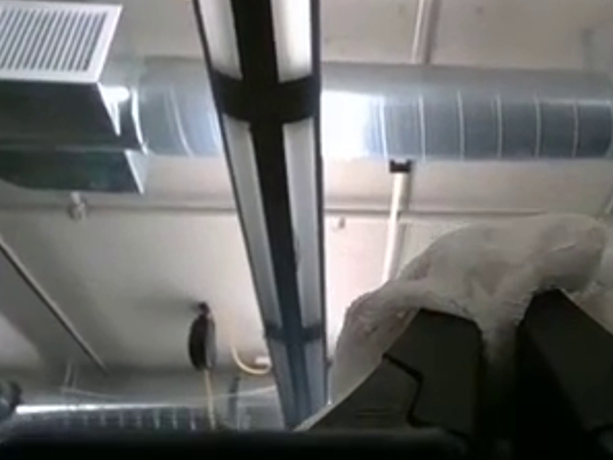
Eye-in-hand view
**Question:** Compare the depth of the spot at pixel (221, 349) and the spot at pixel (52, 69); which is closer to the camera?
**Answer:** the spot at pixel (52, 69)

**Question:** Between the spot at pixel (271, 40) and the spot at pixel (527, 265), what's the distance in m?
**Answer:** 1.11 m

**Question:** camera to the spot at pixel (271, 40) distance pls
(Unit: m)
**Answer:** 1.15 m

**Question:** What depth would a depth sensor at the camera report for the spot at pixel (131, 242) in m?
**Answer:** 3.22 m

